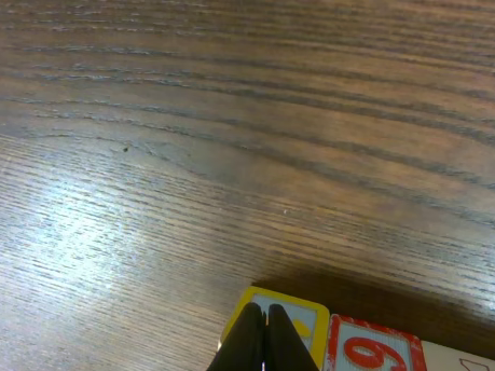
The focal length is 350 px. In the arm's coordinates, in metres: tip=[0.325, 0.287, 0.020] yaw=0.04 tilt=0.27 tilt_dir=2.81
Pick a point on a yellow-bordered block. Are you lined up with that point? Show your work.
Yellow-bordered block: pixel (310, 314)
Going straight down, the gripper lands at: (282, 269)
Offset right in the picture ≈ 0.012 m
Offset up in the picture ≈ -0.011 m
Picture right, in the arm's axes = (cos(yaw), sin(yaw)) = (cos(0.04), sin(0.04)) = (0.999, 0.040)
Picture up, in the arm's axes = (-sin(yaw), cos(yaw)) = (-0.040, 0.999)
Move = offset right × picture right + offset up × picture up = 0.012 × (0.999, 0.040) + (-0.011) × (-0.040, 0.999) = (0.012, -0.011) m
Goal = tip + move = (0.325, 0.287) + (0.012, -0.011) = (0.337, 0.276) m
Distance to move = √(0.012² + (-0.011)²) = 0.016 m
Lined up (within 0.02 m)? 0.016 < 0.02, so yes
